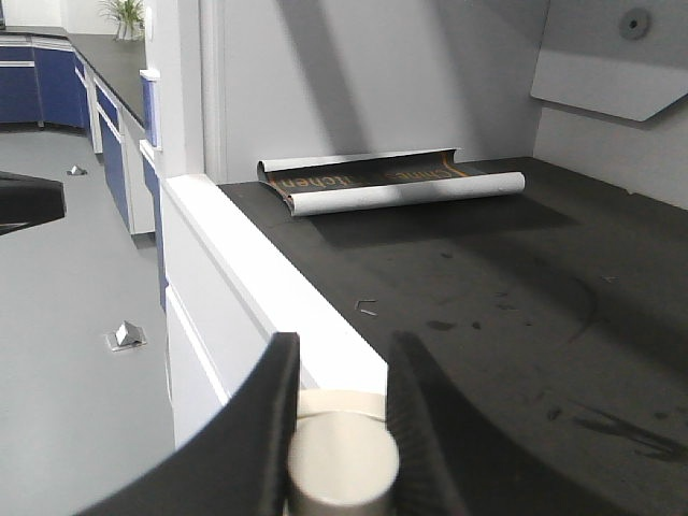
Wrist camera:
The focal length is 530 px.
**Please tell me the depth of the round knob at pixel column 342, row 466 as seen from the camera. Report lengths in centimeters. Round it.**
9 centimeters

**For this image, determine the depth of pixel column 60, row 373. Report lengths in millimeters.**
1666 millimeters

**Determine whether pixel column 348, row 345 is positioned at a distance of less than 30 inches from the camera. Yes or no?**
Yes

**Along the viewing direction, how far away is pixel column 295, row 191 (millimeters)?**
837 millimeters

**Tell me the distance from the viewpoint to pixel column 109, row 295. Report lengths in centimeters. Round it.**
210 centimeters

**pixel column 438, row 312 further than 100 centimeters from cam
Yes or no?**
No

